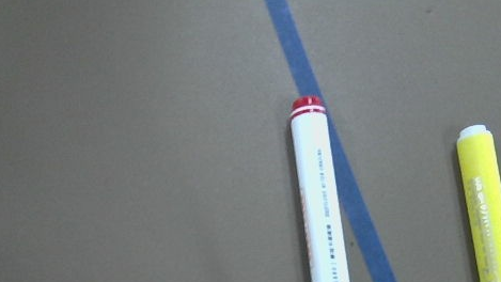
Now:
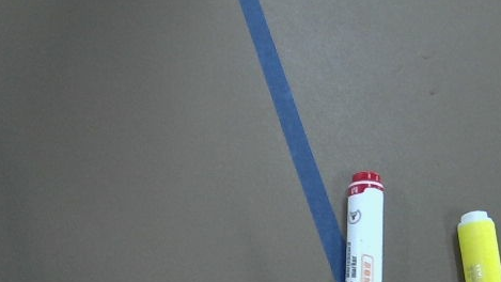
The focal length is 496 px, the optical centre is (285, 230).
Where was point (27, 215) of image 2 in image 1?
[16, 133]
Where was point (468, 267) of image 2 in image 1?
[468, 181]
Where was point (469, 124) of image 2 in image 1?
[466, 43]
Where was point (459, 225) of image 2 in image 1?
[459, 140]
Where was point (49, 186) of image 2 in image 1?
[38, 103]
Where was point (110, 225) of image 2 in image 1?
[107, 143]
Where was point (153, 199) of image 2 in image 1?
[150, 116]
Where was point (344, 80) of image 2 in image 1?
out of view
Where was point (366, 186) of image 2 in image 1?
moved
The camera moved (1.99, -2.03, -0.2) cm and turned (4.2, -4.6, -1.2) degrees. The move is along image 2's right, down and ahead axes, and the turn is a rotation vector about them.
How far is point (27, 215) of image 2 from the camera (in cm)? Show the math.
In image 1: (16, 133)
Lens distortion: small
Corrected for the turn = (16, 133) rotated by (-4.2, 4.6, 1.2) degrees = (70, 168)
Shift in y = 168 - 215 = -47 px
Pixels from centre = 168 - 230 = -62 px
Depth = (focal length * move down - pixels from centre * move ahead) / shift = (496 * (-2.03) - (-62) * (-0.2)) / (-47) = (-1006.88 - 12.4) / (-47) = -1019.28 / (-47) = 21.7 cm
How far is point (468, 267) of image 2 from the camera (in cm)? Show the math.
In image 1: (468, 181)
Lens distortion: small
Corrected for the turn = (468, 181) rotated by (-4.2, 4.6, 1.2) degrees = (514, 221)
Shift in x = 514 - 468 = 46 px
Pixels from centre = 514 - 285 = 229 px
Depth = (focal length * move right - pixels from centre * move ahead) / shift = (496 * 1.99 - 229 * (-0.2)) / 46 = (987.04 - (-45.8)) / 46 = 1032.84 / 46 = 22.5 cm
